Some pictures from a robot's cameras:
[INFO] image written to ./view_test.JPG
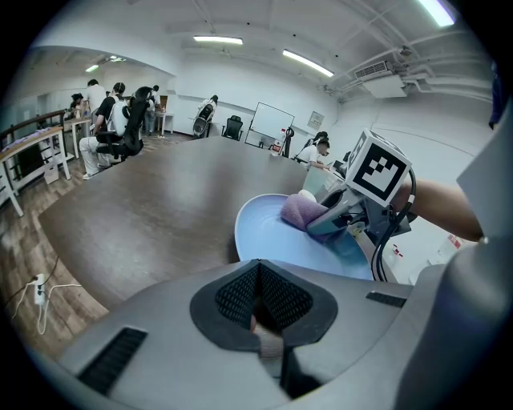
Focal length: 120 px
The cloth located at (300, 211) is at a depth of 218 mm.
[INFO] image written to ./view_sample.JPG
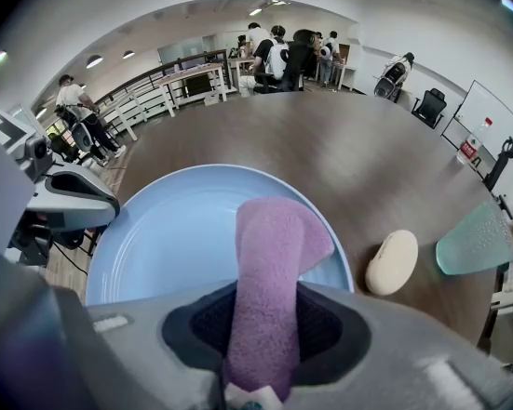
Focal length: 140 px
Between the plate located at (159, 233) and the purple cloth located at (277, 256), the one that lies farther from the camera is the plate.
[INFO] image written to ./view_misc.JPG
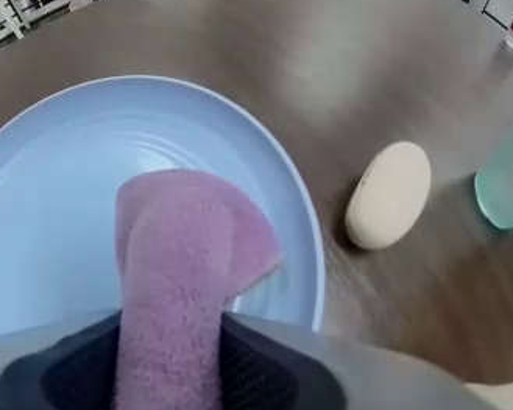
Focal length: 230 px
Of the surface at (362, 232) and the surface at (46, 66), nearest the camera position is the surface at (362, 232).
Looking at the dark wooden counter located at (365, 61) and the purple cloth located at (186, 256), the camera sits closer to the purple cloth.
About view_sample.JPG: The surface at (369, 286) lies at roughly 91 mm from the camera.
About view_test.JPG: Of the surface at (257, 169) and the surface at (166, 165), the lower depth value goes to the surface at (166, 165).
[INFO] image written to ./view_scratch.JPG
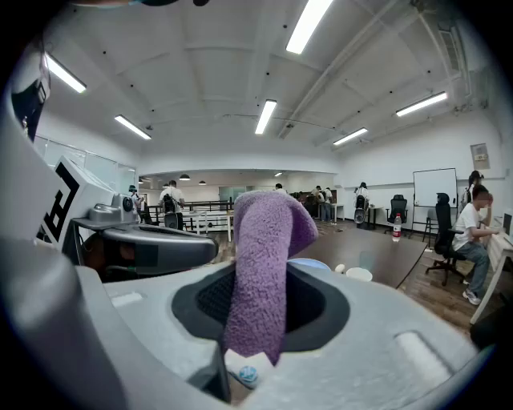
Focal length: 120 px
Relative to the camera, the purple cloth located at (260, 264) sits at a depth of 79 mm.
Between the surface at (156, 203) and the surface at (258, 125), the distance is 5479 mm.
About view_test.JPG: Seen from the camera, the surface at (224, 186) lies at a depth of 287 mm.
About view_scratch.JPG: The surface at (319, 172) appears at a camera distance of 5147 mm.
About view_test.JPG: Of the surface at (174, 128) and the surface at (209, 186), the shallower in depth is the surface at (209, 186).
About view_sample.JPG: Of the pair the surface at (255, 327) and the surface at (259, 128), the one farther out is the surface at (259, 128).
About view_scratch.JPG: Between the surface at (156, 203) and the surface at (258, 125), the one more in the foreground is the surface at (258, 125).
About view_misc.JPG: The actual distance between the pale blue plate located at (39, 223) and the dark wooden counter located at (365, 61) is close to 329 mm.
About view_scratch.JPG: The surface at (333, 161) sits 5218 mm from the camera.
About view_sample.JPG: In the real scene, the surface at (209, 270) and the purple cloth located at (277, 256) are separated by 76 mm, point to point.
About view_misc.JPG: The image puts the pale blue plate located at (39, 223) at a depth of 113 mm.
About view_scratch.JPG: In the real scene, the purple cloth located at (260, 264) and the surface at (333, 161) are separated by 6641 mm, point to point.
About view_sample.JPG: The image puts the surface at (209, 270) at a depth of 124 mm.
